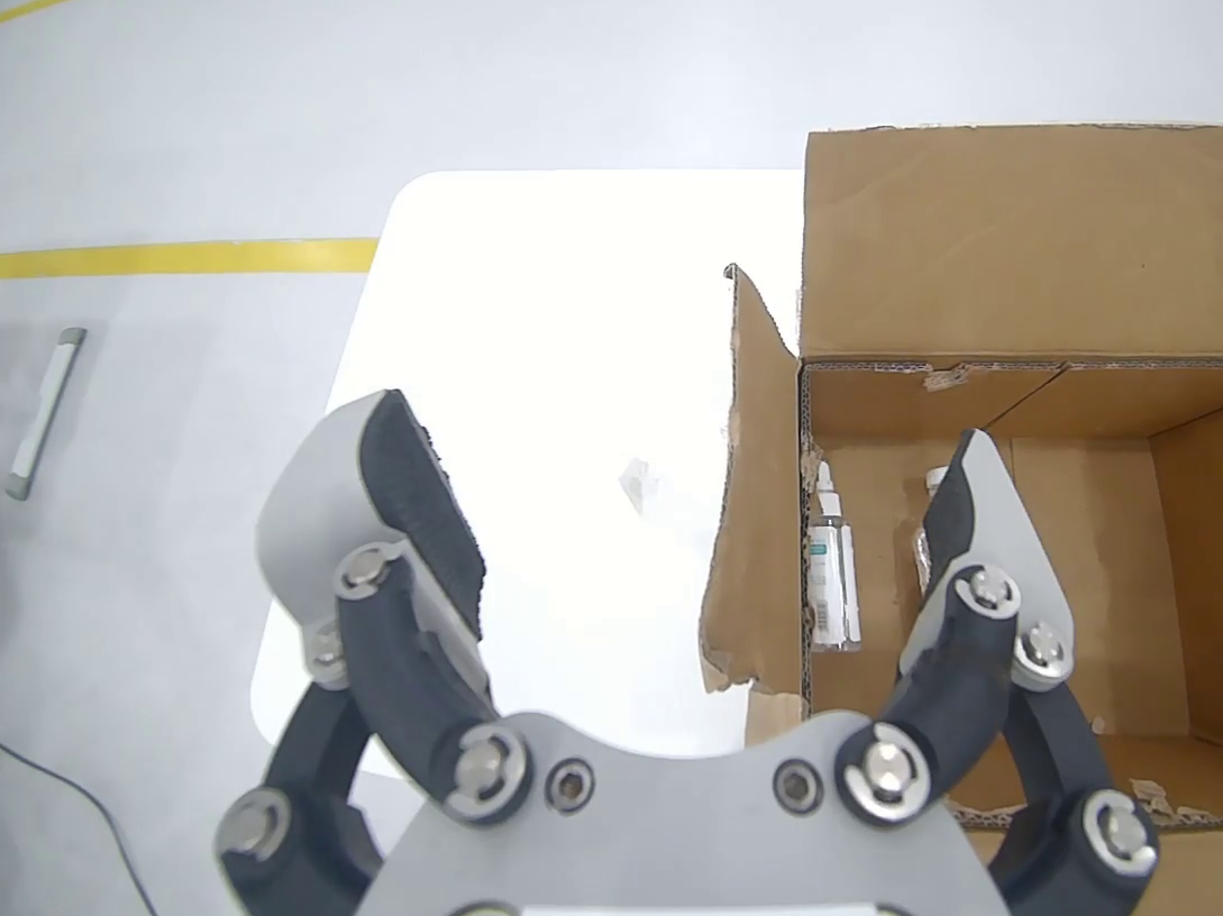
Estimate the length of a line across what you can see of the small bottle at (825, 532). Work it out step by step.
Real span ≈ 14.2 cm
Endpoints: (819, 464), (837, 650)
Span in the image = sqrt((837 - 819)^2 + (650 - 464)^2) = 187 px
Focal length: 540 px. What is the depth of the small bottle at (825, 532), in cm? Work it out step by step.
Depth = focal length * real span / span in the image = 540 * 14.2 / 187 = 41.0 cm
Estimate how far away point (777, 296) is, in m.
0.509
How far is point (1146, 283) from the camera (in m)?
0.274
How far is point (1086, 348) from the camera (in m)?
0.295
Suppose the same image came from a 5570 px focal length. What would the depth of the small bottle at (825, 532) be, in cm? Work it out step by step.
Depth = focal length * real span / span in the image = 5570 * 14.2 / 187 = 423.0 cm
